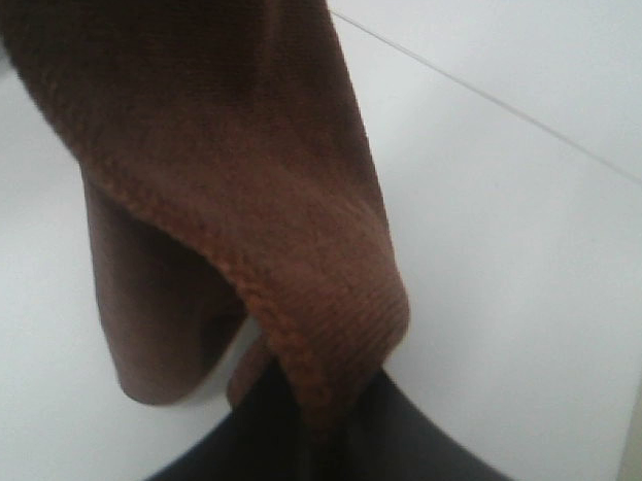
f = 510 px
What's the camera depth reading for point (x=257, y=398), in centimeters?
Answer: 8.3 centimetres.
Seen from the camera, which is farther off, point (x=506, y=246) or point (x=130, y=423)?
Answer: It's point (x=506, y=246).
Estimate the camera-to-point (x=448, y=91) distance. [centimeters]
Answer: The depth is 39.7 centimetres.
